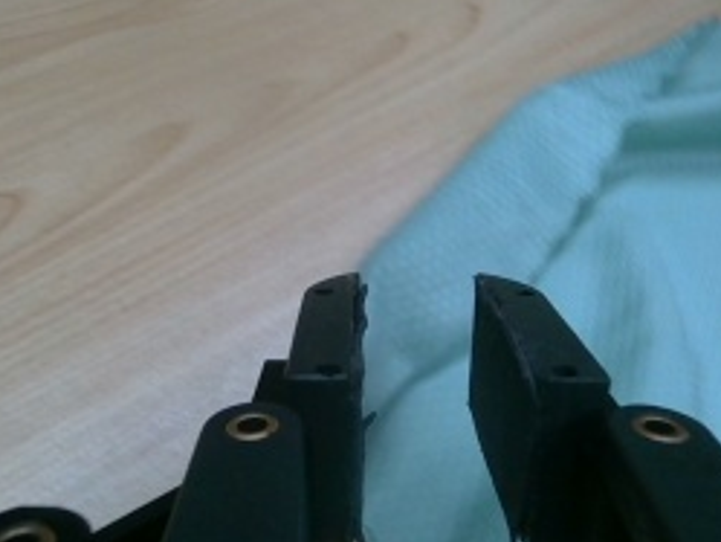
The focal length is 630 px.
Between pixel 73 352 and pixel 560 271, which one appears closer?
pixel 73 352

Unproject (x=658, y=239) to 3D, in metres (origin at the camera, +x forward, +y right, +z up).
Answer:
(0.180, 0.085, 0.009)

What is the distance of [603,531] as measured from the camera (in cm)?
7.1

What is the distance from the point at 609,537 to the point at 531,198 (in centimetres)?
11.9

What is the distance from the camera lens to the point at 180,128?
189 millimetres

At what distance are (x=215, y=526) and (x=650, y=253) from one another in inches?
6.12

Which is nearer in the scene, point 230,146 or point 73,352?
point 73,352

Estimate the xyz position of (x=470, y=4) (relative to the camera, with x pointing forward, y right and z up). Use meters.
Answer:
(0.234, 0.040, 0.098)

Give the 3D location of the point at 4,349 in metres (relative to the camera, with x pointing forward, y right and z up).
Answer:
(0.147, -0.084, -0.018)

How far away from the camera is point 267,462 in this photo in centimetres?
6.5

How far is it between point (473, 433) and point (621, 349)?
0.050 metres

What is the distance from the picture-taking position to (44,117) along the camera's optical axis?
0.614ft

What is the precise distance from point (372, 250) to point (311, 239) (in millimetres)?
17

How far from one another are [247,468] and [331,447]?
0.053ft

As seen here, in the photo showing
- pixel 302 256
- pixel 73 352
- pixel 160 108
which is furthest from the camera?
pixel 160 108

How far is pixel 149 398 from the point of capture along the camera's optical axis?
0.143m

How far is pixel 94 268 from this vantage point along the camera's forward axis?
161 millimetres

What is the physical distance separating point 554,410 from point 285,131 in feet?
0.456

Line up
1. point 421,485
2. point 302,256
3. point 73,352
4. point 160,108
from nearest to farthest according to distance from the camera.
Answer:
1. point 421,485
2. point 73,352
3. point 302,256
4. point 160,108

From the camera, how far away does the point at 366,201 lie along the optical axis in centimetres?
18.0

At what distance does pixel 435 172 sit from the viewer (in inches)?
7.39

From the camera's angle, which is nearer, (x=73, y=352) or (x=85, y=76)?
(x=73, y=352)

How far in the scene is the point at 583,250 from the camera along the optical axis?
0.175 metres
